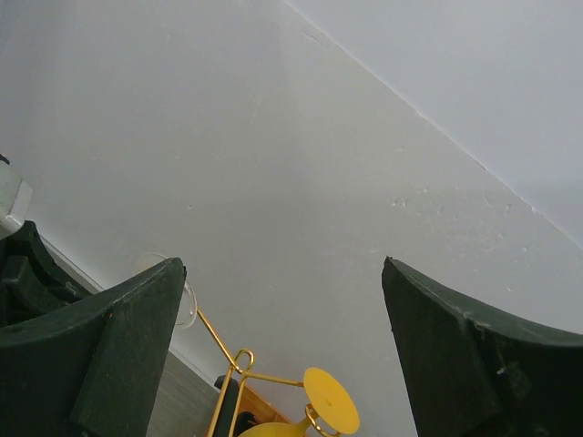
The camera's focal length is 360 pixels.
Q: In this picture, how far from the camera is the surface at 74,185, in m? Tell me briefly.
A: Close to 0.651 m.
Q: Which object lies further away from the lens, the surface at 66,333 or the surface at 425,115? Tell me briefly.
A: The surface at 425,115 lies farther out.
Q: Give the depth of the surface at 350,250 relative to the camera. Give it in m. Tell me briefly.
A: Estimated at 0.573 m.
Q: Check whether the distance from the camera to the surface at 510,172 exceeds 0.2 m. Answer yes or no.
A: yes
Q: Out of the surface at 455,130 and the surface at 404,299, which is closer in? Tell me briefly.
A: I'd say the surface at 404,299.
